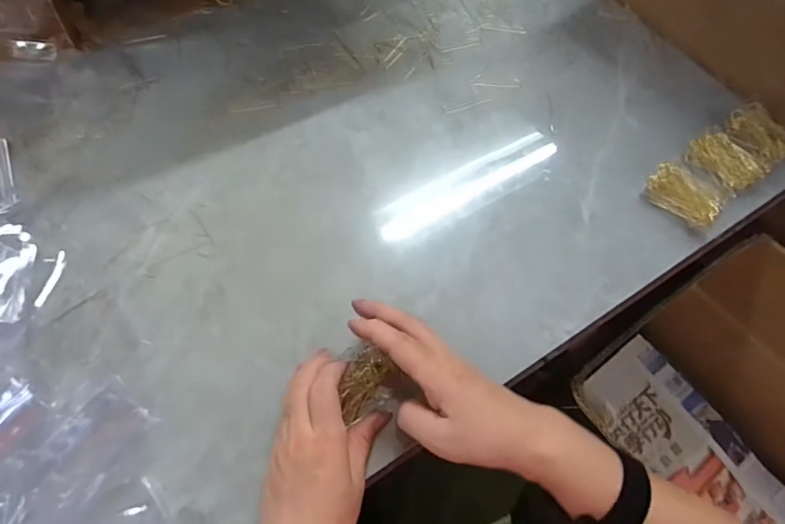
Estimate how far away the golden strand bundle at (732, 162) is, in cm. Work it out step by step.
Edges: (694, 139), (754, 184)
True size ≈ 8.1 cm
Size in the image = √((754 - 694)² + (184 - 139)²) = 75 px
Focal length ≈ 480 px
Distance = focal length × true size / size in the image = 480 × 8.1 / 75 = 51.8 cm
